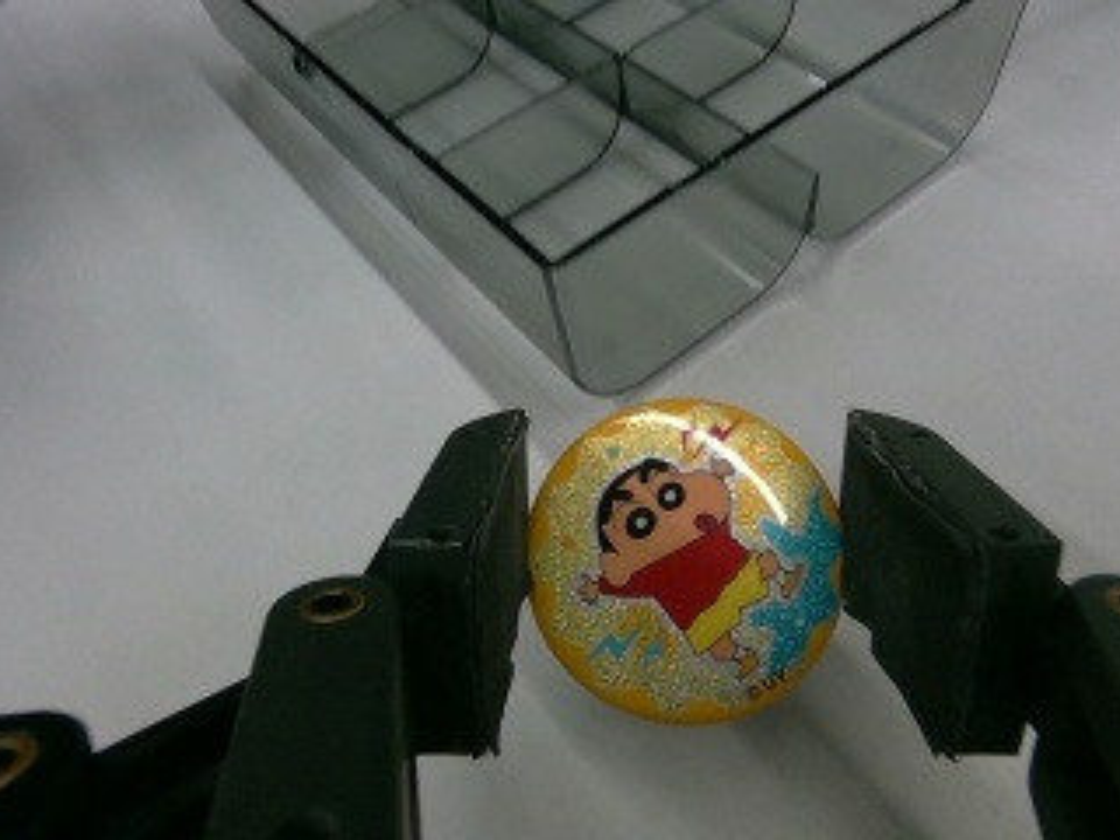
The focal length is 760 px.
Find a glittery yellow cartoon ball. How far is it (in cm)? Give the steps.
Position in the image: (684, 516)
Opposite edges: (684, 400), (684, 722)
Size in the image = 722 - 400 = 322 px
True size ≈ 3.7 cm
Depth = focal length × true size / size in the image = 760 × 3.7 / 322 = 8.7 cm
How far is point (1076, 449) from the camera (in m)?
0.14
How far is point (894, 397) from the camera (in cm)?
14.6
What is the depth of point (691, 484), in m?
0.09
